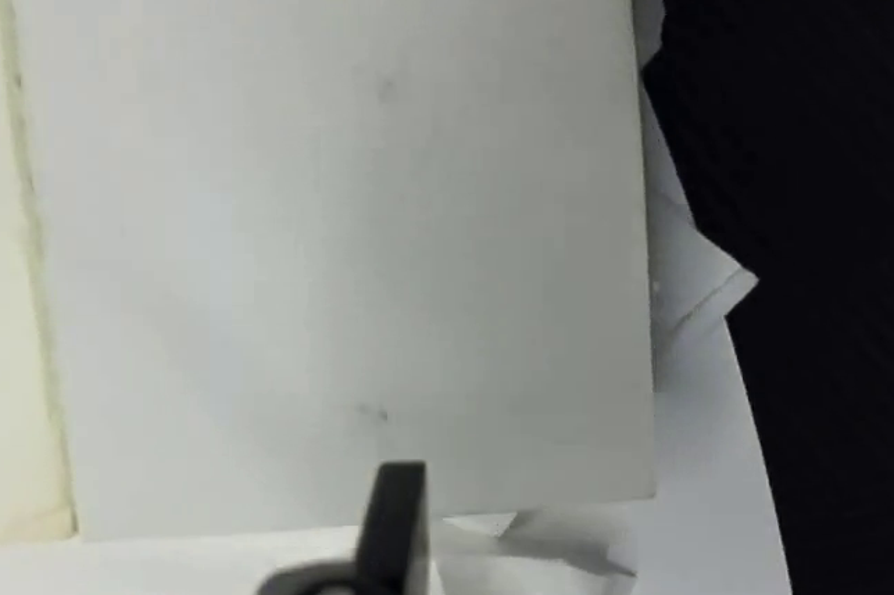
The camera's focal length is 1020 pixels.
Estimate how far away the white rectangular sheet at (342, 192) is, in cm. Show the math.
Physical size: about 18.4 cm
Opposite edges: (39, 212), (642, 173)
Size in pixels = sqrt((642 - 39)^2 + (212 - 173)^2) = 604 px
Distance from the camera = focal length * physical size / size in pixels = 1020 * 18.4 / 604 = 31.1 cm
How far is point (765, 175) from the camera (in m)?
1.13
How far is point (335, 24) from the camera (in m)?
0.30
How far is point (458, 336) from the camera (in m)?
0.32
